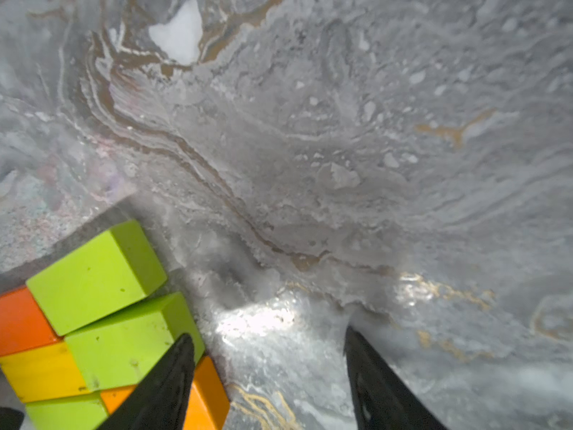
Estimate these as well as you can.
Input: Fingertips to the lime-green block @ [111, 272]: how far? No need to be exact.
Output: Around 7 centimetres.
Input: For the fingertips to meet the yellow wooden block @ [42, 373], what sideways, vertical and forward/back shift is required? No need to be exact.
Output: 12 centimetres to the left; 4 centimetres down; 1 centimetre forward.
Input: How far forward is the orange block @ [6, 323], measured from the fingertips along where the gripper points? No need to be exact.
Output: Around 2 centimetres.
